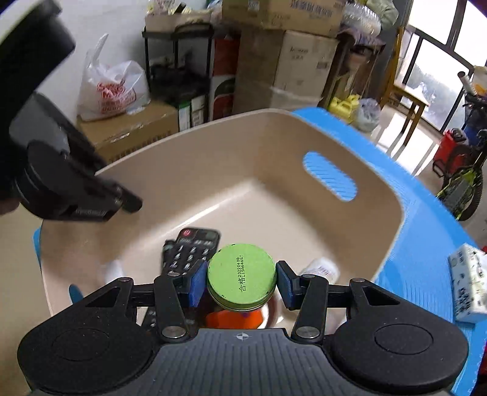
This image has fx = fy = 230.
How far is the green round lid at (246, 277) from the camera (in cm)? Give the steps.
Actual size ≈ 3.8 cm
Edge pixels: (207, 277), (275, 277)
Apparent size = 275 - 207 = 68 px
Distance = focal length · actual size / apparent size = 230 · 3.8 / 68 = 12.9 cm
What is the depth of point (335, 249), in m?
0.277
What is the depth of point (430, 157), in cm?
159.2
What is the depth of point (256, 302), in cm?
11.4
